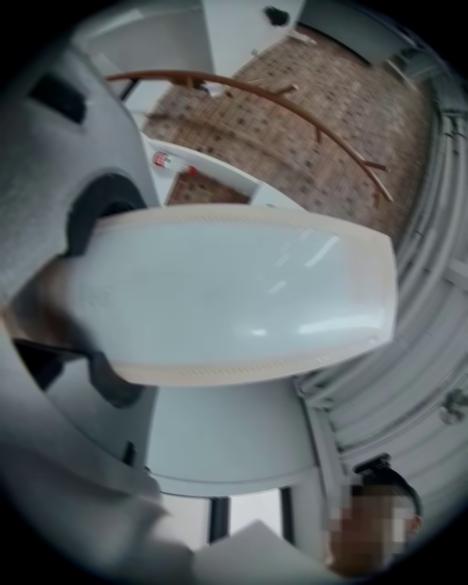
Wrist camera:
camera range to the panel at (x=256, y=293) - 0.070 m.
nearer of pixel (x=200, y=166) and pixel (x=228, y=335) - Pixel (x=228, y=335).
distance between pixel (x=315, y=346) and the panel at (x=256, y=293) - 0.049 m.
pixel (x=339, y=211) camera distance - 0.695 m.
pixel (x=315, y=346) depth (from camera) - 0.073 m.
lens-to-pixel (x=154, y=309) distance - 0.063 m.
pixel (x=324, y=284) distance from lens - 0.073 m.
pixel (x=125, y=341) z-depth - 0.061 m.
